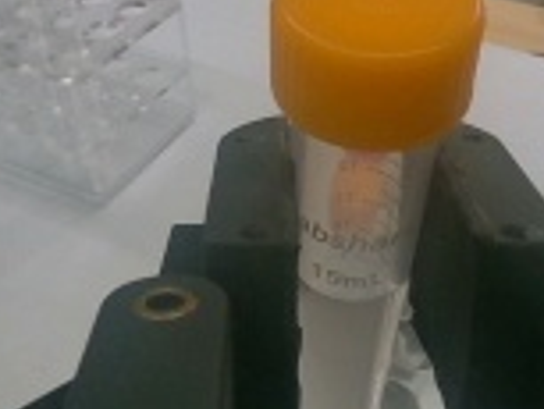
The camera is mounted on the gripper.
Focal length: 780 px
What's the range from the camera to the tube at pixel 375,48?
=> ~69mm
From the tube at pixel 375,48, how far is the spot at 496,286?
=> ~27mm
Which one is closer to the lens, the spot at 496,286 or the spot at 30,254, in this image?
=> the spot at 496,286
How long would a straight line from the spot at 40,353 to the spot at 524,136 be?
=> ~262mm
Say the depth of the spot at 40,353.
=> ~309mm
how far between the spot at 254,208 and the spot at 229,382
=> ~22mm
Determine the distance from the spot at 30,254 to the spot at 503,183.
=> ~298mm
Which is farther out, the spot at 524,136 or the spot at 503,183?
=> the spot at 524,136
